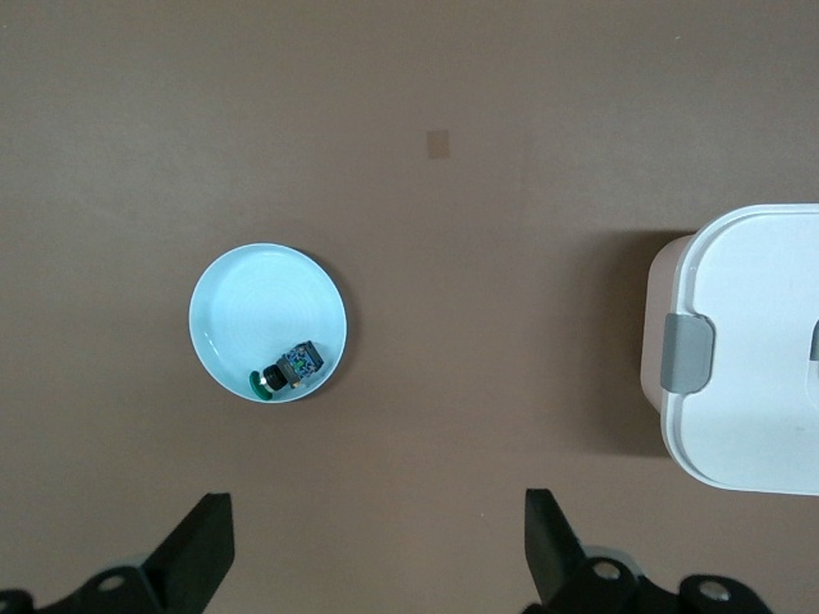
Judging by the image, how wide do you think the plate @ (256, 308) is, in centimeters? I'd say 18.9 cm.
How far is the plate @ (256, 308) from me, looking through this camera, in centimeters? 58.5 cm or so.
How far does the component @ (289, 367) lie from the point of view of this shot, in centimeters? Estimated at 55.8 cm.
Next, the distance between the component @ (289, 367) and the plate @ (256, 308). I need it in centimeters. Estimated: 8.5 cm.
